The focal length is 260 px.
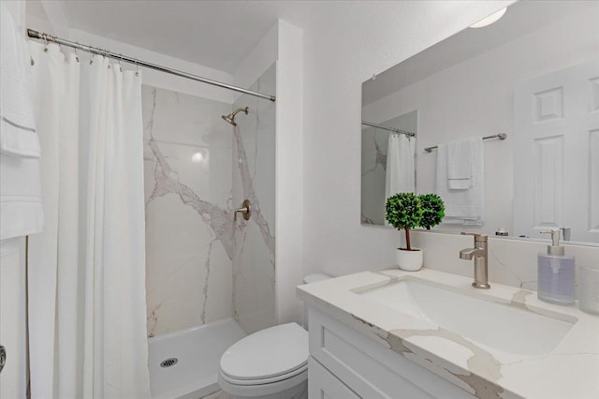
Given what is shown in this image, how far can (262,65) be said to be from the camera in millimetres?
1885

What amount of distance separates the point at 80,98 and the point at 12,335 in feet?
3.40

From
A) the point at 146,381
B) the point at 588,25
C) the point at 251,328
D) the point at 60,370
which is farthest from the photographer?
the point at 251,328

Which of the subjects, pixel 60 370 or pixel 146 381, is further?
pixel 146 381

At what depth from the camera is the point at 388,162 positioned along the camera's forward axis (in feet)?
3.82

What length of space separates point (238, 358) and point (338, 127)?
1.25 m

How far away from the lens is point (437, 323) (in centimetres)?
78

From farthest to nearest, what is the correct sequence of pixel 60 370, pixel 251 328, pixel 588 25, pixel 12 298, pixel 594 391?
pixel 251 328 > pixel 60 370 > pixel 12 298 > pixel 588 25 > pixel 594 391

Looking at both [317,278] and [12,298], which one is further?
[317,278]

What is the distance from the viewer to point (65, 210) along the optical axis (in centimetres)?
114

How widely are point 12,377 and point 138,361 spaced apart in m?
0.51

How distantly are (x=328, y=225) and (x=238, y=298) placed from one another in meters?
1.26

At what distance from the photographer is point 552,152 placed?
71cm

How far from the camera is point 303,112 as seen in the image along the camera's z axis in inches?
68.7

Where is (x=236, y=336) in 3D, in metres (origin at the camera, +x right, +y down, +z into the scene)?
(-0.52, 1.13, 2.11)

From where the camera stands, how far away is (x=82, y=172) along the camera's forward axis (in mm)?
1242

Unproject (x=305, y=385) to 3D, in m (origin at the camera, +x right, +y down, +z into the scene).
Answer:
(0.03, 0.85, 1.18)

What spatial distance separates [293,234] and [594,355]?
139cm

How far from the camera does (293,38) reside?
67.6 inches

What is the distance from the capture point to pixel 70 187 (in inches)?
45.5

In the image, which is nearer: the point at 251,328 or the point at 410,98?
the point at 410,98

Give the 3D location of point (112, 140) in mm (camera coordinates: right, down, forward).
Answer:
(-934, -297, 1288)

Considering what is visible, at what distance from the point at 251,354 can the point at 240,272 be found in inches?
43.9
